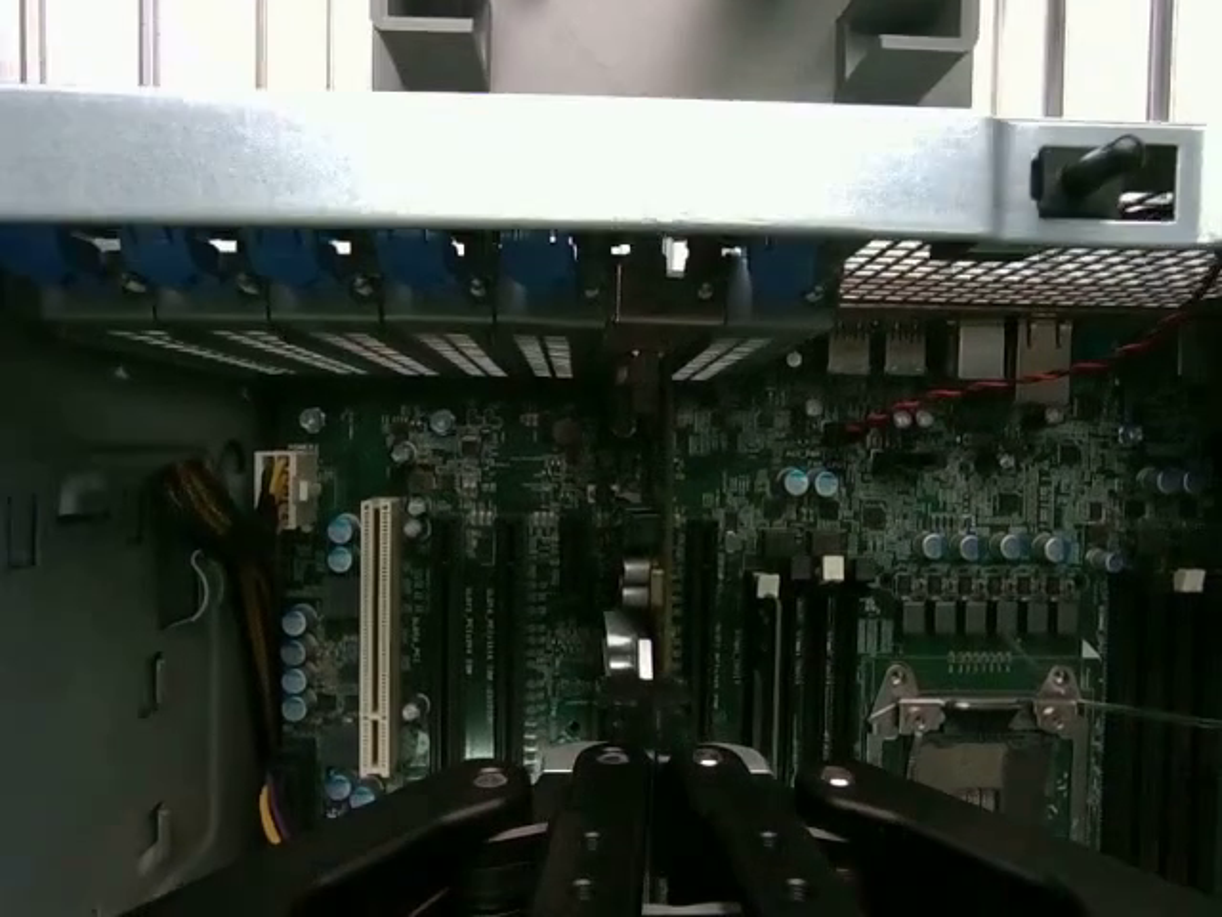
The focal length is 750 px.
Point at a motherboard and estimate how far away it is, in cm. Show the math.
Pixel: (884, 593)
Opposite edges: (281, 559), (1115, 589)
Apparent size = sqrt((1115 - 281)**2 + (589 - 559)**2) = 835 px
Physical size ~ 27.7 cm
Distance from the camera = focal length * physical size / apparent size = 750 * 27.7 / 835 = 24.9 cm
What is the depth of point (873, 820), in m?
0.093
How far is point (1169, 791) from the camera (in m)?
0.252
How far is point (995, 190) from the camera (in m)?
0.097
